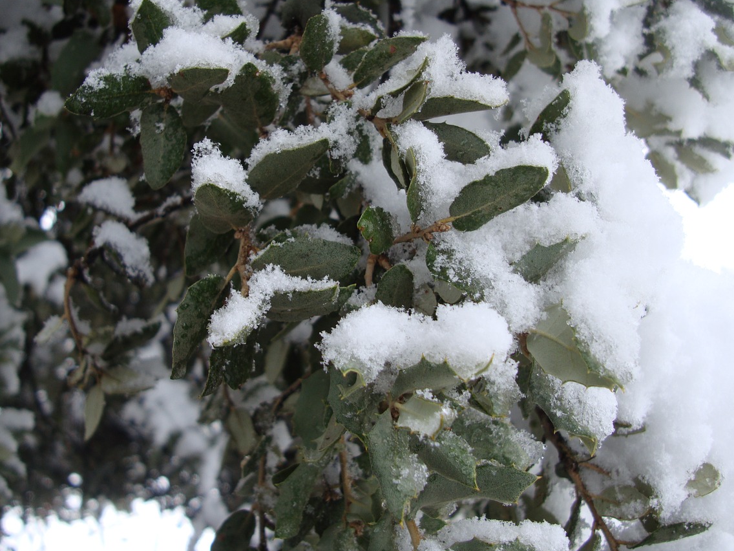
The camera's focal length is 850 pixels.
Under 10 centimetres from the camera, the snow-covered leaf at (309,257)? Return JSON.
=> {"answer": false}
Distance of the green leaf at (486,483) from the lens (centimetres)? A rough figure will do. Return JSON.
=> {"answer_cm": 29}
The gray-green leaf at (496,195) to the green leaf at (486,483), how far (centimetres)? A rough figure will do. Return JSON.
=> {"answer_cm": 10}
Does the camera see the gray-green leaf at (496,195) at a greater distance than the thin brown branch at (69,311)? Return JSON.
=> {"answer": false}
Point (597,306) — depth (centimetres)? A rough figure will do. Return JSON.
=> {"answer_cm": 28}
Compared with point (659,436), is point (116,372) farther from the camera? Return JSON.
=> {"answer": true}
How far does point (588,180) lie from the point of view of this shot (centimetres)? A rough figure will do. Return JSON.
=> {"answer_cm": 32}
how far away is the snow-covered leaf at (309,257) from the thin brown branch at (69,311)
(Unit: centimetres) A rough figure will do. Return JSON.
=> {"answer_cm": 21}
